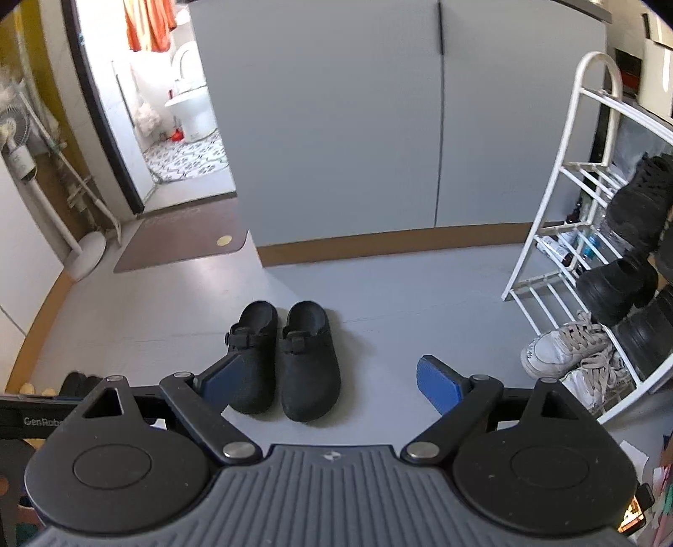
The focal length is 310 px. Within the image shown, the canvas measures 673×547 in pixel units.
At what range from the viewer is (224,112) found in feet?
1.820

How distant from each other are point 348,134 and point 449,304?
1.519 ft

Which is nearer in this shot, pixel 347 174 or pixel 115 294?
pixel 347 174

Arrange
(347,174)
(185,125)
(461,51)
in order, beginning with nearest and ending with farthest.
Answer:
(461,51) → (347,174) → (185,125)

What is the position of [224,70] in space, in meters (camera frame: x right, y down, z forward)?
(-0.218, -0.428, 0.487)

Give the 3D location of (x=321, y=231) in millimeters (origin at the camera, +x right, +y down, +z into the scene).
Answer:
(-31, -138, 800)

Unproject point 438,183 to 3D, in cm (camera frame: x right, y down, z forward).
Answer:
(25.6, -24.7, 70.0)

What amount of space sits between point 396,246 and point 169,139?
99.18 inches

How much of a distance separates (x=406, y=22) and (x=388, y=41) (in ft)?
0.189

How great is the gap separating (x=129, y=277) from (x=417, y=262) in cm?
98.7

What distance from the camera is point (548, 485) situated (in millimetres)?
40

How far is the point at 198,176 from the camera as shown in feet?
4.935

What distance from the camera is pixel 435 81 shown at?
20.38 inches

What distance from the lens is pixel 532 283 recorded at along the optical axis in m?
0.700

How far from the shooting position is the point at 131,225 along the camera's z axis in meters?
1.235

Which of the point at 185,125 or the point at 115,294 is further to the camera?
the point at 185,125

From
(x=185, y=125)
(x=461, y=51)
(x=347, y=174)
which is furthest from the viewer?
(x=185, y=125)

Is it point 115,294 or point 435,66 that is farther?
point 115,294

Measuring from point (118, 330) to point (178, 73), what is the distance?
228.2cm

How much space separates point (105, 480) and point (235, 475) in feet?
0.090

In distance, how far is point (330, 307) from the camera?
770 mm

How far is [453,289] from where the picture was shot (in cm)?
76.3

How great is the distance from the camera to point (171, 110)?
1.908m
